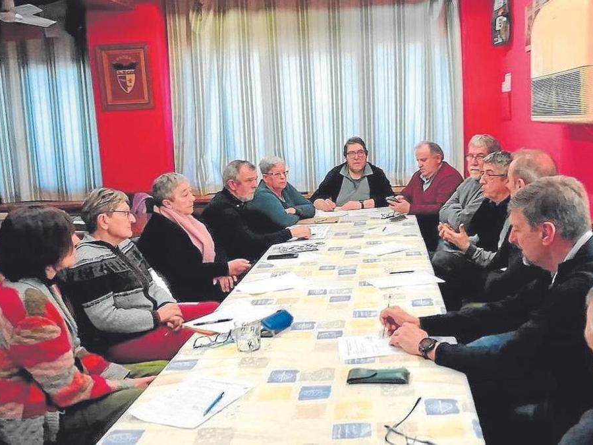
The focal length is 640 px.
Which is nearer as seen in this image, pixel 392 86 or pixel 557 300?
pixel 557 300

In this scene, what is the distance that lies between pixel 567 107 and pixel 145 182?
3.66 m

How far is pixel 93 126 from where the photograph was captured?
5.62 m

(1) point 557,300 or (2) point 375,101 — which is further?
(2) point 375,101

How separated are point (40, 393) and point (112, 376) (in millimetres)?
399

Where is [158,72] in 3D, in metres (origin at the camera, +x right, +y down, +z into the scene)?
(-1.13, -1.23, 5.32)

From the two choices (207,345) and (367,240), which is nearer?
(207,345)

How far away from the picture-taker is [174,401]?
1585mm

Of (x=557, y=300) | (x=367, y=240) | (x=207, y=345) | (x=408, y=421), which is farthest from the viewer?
(x=367, y=240)

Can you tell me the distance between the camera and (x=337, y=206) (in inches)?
195

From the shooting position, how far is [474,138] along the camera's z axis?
13.8 feet

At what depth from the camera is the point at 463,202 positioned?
4.13 m

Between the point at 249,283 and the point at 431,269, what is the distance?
32.2 inches

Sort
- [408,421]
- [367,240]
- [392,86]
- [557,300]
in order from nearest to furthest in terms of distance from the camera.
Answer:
[408,421] → [557,300] → [367,240] → [392,86]

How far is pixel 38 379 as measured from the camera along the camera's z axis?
1926 millimetres

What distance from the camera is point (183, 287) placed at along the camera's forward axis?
3.36 m

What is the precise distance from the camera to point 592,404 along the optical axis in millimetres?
1625

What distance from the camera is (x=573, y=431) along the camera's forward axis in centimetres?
101

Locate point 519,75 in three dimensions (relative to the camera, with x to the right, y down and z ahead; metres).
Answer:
(1.60, -1.06, 4.50)

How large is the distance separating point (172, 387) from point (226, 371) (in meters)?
0.16

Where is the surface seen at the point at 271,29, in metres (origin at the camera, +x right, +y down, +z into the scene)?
(-0.20, -1.60, 5.32)

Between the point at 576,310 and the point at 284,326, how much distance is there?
898mm

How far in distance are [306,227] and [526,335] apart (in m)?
2.27
